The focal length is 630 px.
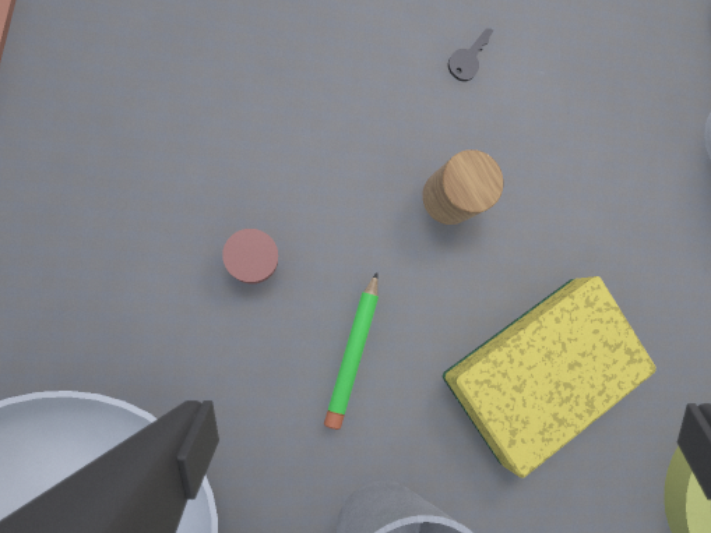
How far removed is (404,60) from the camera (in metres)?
0.404

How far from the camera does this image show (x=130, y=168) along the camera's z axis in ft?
1.246

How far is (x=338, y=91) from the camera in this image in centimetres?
39.8

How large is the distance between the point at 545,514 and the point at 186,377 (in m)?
0.242

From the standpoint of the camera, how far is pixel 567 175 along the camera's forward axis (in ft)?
1.355

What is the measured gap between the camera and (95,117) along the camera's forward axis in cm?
38.0

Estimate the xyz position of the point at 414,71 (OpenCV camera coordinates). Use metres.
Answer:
(0.039, -0.124, 0.405)

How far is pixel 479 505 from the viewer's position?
0.390 m

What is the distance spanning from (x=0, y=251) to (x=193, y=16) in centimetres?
17.1

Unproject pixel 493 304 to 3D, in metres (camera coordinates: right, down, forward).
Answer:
(0.091, 0.025, 0.400)

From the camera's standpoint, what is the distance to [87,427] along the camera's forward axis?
35.7 cm

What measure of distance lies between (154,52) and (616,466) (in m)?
0.390

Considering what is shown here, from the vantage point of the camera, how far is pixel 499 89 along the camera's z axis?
41.1 cm

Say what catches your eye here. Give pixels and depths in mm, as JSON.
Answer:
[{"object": "bowl", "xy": [11, 473], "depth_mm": 356}, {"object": "cylinder", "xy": [250, 256], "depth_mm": 359}, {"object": "pen", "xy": [352, 356], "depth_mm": 376}, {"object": "key", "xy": [468, 59], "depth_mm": 406}, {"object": "sponge", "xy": [549, 374], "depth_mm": 364}]
